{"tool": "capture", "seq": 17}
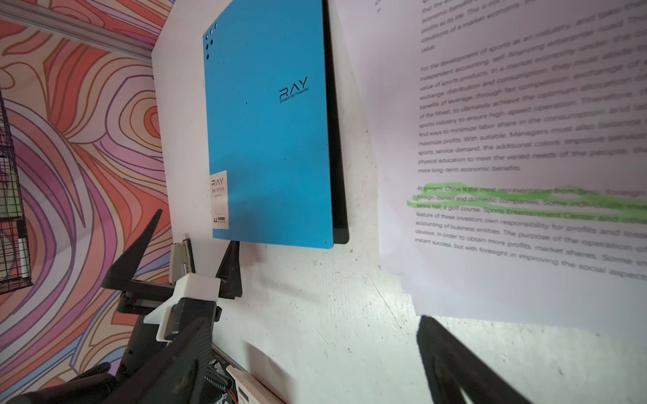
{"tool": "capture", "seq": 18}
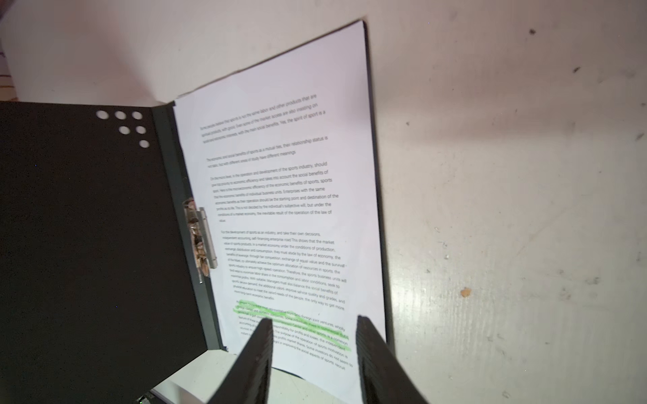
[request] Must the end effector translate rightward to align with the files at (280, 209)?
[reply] no
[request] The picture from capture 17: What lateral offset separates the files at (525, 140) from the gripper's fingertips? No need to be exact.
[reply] right by 13 cm
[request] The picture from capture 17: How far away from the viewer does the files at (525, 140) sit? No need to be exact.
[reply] 14 cm
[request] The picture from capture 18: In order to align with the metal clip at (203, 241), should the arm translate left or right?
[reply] left
